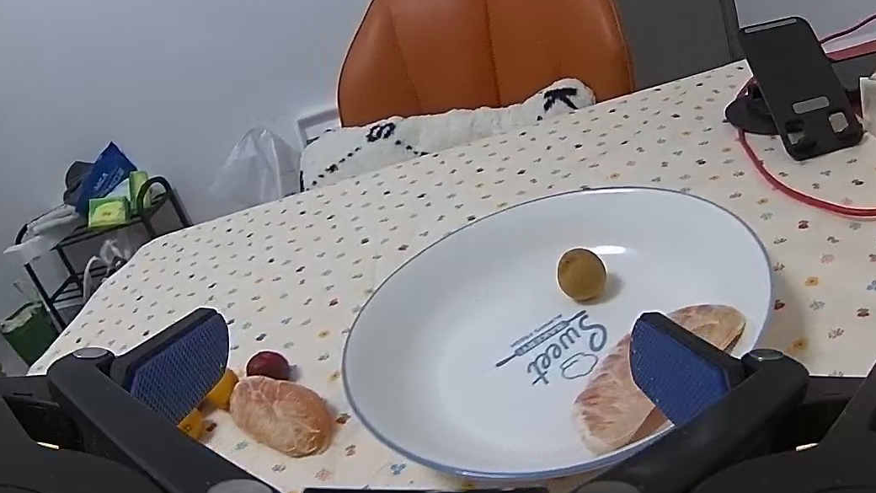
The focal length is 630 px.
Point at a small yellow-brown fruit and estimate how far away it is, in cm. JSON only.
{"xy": [583, 275], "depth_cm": 32.2}
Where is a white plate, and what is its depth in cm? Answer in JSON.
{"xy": [438, 374], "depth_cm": 31.2}
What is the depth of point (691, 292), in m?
0.29
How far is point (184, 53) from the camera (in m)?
1.86
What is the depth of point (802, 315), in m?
0.26
